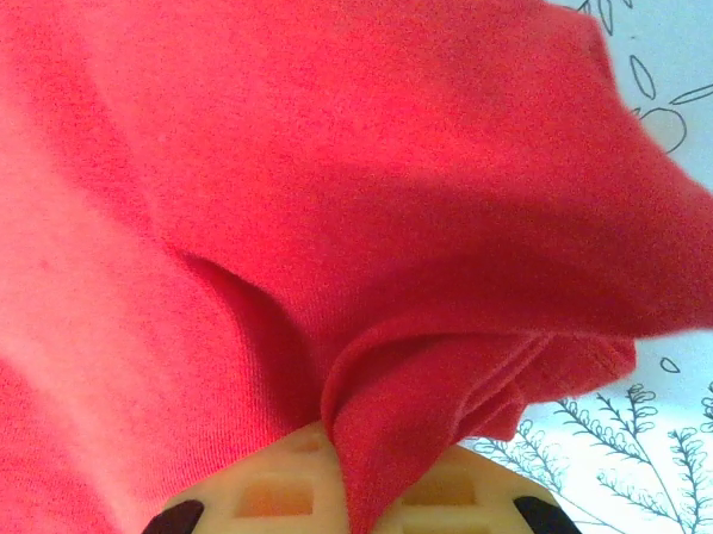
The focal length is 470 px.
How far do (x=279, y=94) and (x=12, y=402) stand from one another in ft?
0.356

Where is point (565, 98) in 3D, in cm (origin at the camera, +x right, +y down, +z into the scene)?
(3.8, -3.0, 8.3)

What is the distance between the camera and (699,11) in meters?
0.089

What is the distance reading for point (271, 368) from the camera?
0.097 m

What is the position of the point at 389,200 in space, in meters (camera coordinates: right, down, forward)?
(0.006, -0.012, 0.087)

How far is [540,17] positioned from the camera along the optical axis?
0.287ft

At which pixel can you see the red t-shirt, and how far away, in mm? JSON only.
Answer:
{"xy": [420, 399], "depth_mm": 73}

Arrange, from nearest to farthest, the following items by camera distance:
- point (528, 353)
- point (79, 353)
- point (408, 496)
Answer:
point (408, 496), point (528, 353), point (79, 353)

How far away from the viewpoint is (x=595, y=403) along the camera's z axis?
103mm

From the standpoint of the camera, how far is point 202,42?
0.097 m

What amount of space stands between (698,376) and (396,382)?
6.9 cm

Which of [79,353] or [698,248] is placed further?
[79,353]

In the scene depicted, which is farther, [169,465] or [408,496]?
[169,465]

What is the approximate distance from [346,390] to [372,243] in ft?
0.091

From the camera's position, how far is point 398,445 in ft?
0.239

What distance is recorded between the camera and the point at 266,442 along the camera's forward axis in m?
0.097

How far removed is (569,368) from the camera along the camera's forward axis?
0.096 metres

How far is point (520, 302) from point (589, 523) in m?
0.061
